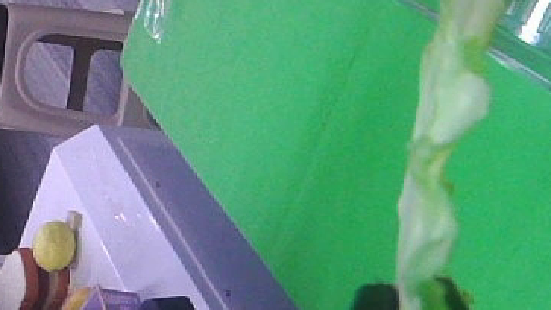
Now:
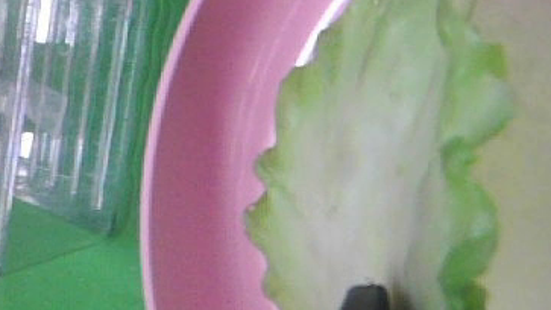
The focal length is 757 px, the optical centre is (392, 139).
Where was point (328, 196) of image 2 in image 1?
out of view
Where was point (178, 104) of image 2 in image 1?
out of view
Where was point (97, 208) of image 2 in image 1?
out of view
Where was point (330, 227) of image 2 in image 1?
out of view
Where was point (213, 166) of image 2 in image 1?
out of view
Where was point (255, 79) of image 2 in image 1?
out of view
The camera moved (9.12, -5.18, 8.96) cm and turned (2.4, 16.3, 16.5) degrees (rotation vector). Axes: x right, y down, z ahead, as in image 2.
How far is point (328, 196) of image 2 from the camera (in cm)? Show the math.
Same point in image 1: out of view, so can't triangulate
Estimated depth ≈ 12.6 cm
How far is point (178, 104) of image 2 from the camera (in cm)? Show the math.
Same point in image 1: out of view, so can't triangulate
Estimated depth ≈ 20.2 cm
